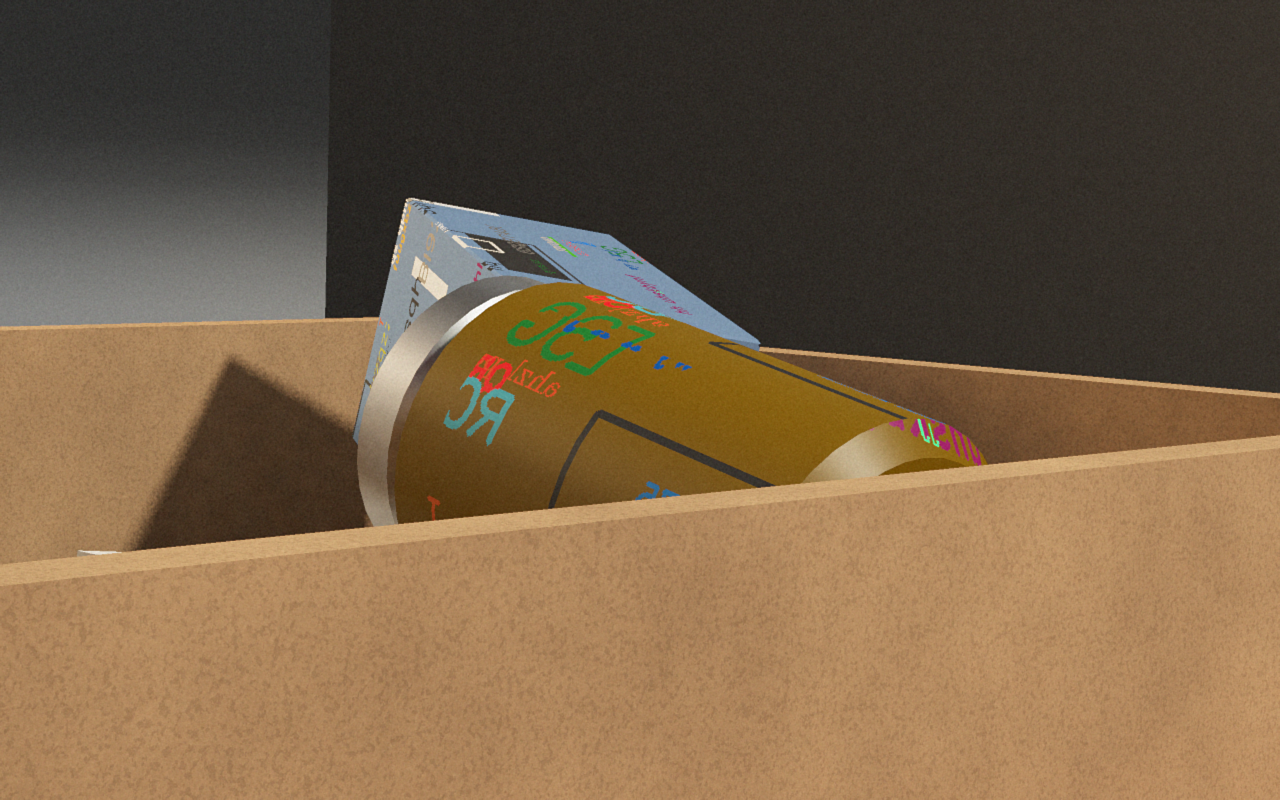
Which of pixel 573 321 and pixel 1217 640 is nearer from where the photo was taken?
pixel 1217 640

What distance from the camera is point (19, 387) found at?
0.754 metres

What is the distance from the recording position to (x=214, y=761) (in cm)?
33.0

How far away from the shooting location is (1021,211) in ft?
15.120

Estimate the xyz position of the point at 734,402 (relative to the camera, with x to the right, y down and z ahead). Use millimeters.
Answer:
(18, 0, 507)

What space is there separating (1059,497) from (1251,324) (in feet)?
12.889

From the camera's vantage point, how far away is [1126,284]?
445.2 centimetres

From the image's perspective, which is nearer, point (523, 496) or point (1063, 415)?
point (523, 496)

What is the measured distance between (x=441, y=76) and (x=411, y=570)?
5469 mm

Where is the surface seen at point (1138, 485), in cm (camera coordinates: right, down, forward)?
(9.2, 1.6, 48.0)

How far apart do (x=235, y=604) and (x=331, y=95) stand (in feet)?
19.035

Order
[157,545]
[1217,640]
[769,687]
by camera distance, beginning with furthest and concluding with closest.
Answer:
[157,545] > [1217,640] > [769,687]

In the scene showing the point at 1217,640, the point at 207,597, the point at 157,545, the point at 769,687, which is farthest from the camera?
the point at 157,545

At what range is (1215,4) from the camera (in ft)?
14.115

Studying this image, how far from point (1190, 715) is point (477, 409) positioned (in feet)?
0.514

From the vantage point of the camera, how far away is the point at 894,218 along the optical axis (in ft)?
15.821

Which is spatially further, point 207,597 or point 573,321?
point 573,321

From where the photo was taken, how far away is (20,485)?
29.79 inches

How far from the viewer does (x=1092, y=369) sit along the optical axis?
14.798 feet

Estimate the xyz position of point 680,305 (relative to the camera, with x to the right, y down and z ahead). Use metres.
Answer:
(0.011, -0.025, 0.692)

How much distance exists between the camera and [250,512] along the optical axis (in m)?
0.819

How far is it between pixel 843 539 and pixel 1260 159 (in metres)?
3.979

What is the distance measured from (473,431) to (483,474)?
1.0 centimetres
